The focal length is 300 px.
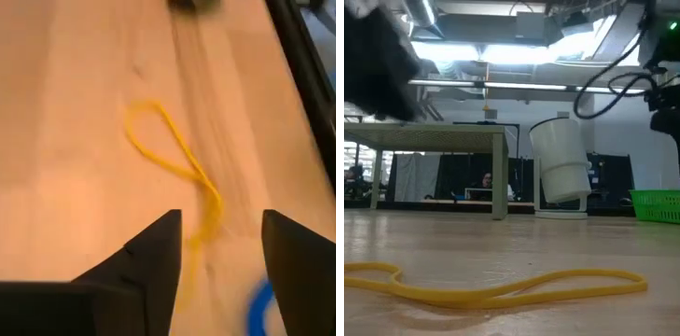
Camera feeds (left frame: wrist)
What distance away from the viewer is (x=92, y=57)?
23.0 centimetres

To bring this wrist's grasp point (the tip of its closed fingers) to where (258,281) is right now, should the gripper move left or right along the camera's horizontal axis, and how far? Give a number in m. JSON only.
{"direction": "right", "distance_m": 0.031}

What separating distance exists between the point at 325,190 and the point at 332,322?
155 mm

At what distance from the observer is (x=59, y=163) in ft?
0.62

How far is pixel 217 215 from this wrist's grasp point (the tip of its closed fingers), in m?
0.07

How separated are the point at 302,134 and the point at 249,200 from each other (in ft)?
0.24

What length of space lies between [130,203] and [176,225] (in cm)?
9.3

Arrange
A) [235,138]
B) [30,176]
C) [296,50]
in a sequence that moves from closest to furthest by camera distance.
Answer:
[30,176]
[235,138]
[296,50]

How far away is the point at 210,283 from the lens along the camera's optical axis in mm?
163

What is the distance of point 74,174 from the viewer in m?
0.19

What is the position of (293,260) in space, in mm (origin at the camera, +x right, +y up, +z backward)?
(33, -24, -76)

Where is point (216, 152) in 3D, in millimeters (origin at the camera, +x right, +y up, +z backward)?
(32, 10, -201)

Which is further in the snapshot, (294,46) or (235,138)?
(294,46)

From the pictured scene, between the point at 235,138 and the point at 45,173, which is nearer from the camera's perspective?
the point at 45,173

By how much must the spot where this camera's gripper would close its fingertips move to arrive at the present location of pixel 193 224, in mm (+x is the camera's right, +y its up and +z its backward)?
(-4, -13, -69)

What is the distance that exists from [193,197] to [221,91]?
9.0 centimetres

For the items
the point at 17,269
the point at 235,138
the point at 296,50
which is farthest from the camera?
the point at 296,50

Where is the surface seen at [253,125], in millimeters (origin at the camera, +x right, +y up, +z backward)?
(62, 31, -214)

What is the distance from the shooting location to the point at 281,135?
213 mm

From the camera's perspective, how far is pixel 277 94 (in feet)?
0.76

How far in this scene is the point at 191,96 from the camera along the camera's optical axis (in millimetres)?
221

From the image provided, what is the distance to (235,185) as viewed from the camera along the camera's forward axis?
0.19 m

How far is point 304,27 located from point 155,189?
0.21 meters

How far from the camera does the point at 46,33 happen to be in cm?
23.8

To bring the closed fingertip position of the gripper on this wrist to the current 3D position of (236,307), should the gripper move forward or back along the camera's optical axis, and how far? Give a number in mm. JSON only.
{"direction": "forward", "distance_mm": 50}

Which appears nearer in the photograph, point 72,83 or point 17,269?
point 17,269

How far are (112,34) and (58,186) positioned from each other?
133 millimetres
